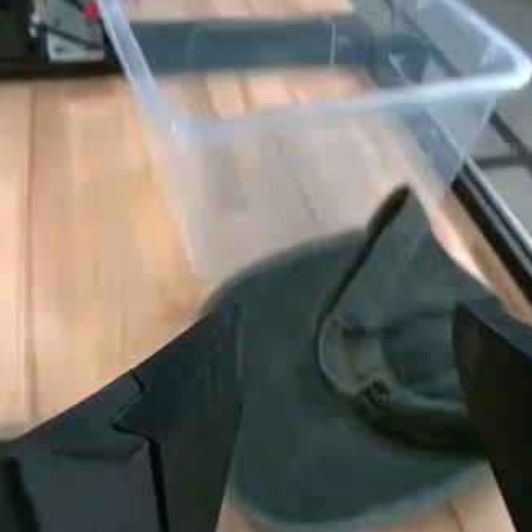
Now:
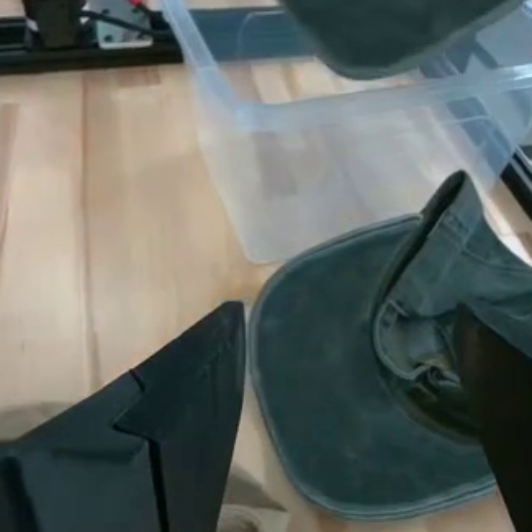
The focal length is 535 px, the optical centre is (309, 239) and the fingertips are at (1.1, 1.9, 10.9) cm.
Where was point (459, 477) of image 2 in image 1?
[398, 492]
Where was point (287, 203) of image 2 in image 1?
[237, 218]
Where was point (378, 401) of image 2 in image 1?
[323, 418]
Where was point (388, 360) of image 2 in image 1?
[331, 376]
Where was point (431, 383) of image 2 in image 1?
[374, 398]
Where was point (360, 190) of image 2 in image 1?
[314, 204]
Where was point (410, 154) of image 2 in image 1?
[363, 167]
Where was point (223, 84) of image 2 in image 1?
[161, 99]
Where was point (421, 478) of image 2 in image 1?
[360, 495]
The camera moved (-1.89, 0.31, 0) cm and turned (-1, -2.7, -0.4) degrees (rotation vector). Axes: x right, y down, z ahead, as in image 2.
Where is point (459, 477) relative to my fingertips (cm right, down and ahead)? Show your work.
Match in image 1: (398, 492)
Lens distortion: small
With the camera's turn undone = (398, 492) rotated by (1, 2.7, 0.4) degrees = (422, 484)
Parallax in x = 422 - 459 = -37 px
Pixels from centre = 422 - 309 = 113 px
Depth = (focal length * move right - pixels from centre * move ahead) / parallax = (535 * (-1.89) - 113 * 0) / (-37) = (-1011.15 - 0) / (-37) = -1011.15 / (-37) = 27.3 cm
Right of the camera = (x - centre x) * depth / focal length = (459 - 309) * 27.3 / 535 = 7.7 cm
Down from the camera = (y - centre y) * depth / focal length = (477 - 239) * 27.3 / 535 = 12.1 cm
From the fingertips = (right, down, depth) - fingertips = (7.7, 12.1, 27.3) - (1.1, 1.9, 10.9) = (6.6, 10.2, 16.4) cm
Between the fingers? no
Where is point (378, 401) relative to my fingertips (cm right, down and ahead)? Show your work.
Match in image 1: (323, 418)
Lens distortion: small
With the camera's turn undone = (323, 418) rotated by (1, 2.7, 0.4) degrees = (347, 408)
Parallax in x = 347 - 378 = -31 px
Pixels from centre = 347 - 309 = 38 px
Depth = (focal length * move right - pixels from centre * move ahead) / parallax = (535 * (-1.89) - 38 * 0) / (-31) = (-1011.15 - 0) / (-31) = -1011.15 / (-31) = 32.6 cm
Right of the camera = (x - centre x) * depth / focal length = (378 - 309) * 32.6 / 535 = 4.2 cm
Down from the camera = (y - centre y) * depth / focal length = (401 - 239) * 32.6 / 535 = 9.9 cm
From the fingertips = (right, down, depth) - fingertips = (4.2, 9.9, 32.6) - (1.1, 1.9, 10.9) = (3.1, 8.0, 21.7) cm
Between the fingers? no
